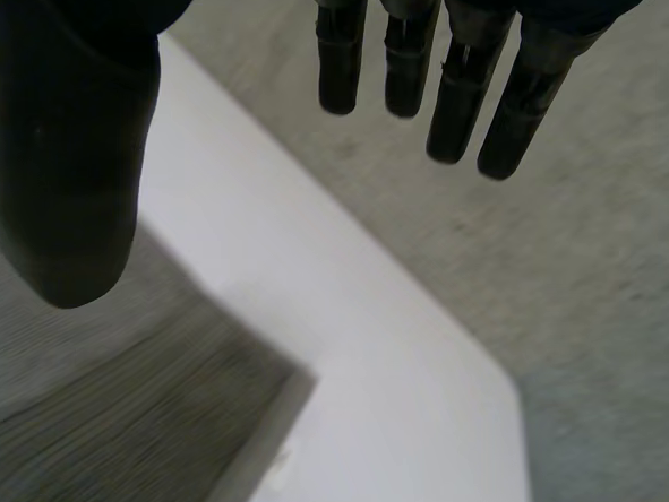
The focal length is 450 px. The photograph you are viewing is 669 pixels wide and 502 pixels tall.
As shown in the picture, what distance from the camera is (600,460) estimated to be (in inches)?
27.31

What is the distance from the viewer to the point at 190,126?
548 mm

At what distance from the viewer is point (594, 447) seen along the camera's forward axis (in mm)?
691

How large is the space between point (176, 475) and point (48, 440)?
0.221ft

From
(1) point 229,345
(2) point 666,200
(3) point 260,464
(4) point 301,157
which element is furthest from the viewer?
(4) point 301,157

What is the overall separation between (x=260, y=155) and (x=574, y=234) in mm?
451

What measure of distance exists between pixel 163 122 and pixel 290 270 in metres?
0.23

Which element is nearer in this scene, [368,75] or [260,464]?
[260,464]

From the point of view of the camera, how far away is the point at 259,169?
23.78 inches

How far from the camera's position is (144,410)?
24.9cm

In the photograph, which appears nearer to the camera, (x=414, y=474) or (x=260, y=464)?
(x=260, y=464)

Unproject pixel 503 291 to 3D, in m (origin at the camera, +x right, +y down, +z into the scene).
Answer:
(0.252, 0.060, 0.671)

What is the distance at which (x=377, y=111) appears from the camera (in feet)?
2.15

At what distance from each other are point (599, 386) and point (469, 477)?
35.7 centimetres

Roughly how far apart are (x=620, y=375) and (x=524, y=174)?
328 millimetres

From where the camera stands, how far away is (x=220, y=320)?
34.1 cm

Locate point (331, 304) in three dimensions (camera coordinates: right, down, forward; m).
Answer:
(-0.004, 0.057, 0.470)

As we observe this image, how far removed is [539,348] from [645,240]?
0.686 ft

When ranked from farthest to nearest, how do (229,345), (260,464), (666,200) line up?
(666,200)
(229,345)
(260,464)

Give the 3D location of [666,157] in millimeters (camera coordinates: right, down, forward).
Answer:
(413, -116, 559)

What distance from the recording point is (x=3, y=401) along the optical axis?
201 millimetres

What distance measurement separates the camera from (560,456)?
713 millimetres

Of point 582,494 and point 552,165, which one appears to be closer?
point 552,165
